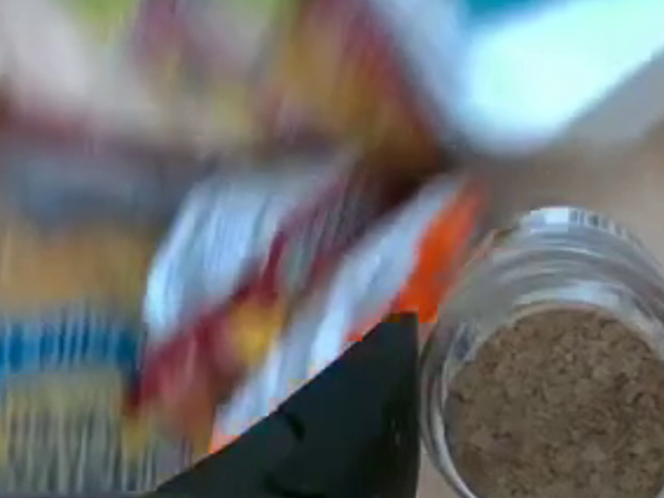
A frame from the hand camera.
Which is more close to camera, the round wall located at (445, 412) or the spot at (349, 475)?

The spot at (349, 475).

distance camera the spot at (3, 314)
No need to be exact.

27 cm.

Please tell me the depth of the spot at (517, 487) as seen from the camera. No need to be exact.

9 cm.

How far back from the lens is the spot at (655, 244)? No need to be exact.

27 cm.

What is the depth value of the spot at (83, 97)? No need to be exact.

46 cm.

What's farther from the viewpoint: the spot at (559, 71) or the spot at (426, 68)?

The spot at (559, 71).

